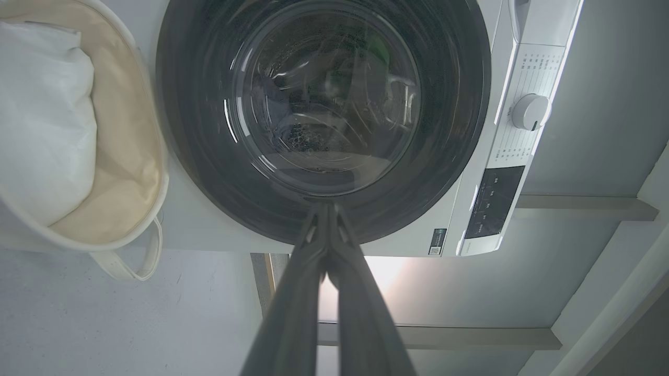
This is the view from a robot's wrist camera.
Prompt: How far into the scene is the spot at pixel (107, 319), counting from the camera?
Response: Approx. 56.2 cm

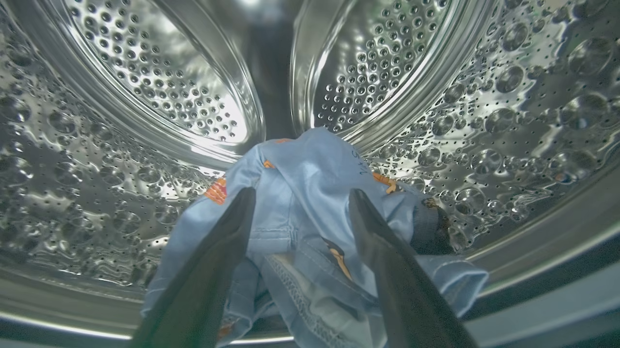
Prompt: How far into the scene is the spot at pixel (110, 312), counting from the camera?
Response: Approx. 14.7 cm

